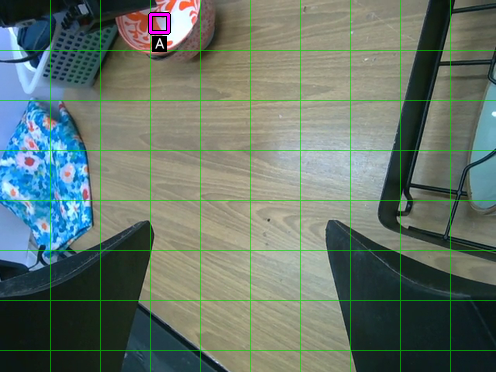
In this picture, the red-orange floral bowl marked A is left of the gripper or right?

Left.

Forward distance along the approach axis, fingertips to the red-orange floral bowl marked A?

13.3 inches.

